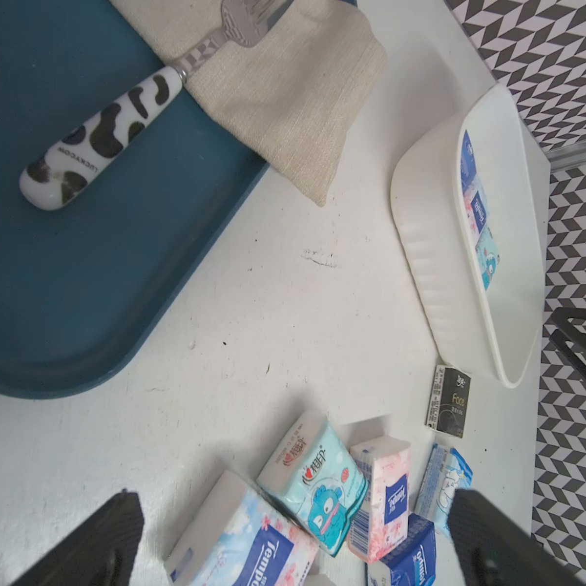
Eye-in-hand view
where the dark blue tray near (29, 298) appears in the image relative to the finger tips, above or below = above
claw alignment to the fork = left by 8.2 centimeters; up by 7.4 centimeters
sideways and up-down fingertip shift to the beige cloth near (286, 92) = right by 0.7 centimeters; up by 10.7 centimeters
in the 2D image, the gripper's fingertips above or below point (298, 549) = above
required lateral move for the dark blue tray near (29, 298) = left
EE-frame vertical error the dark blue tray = up by 3.3 centimeters
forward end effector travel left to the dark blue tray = 5.5 centimeters
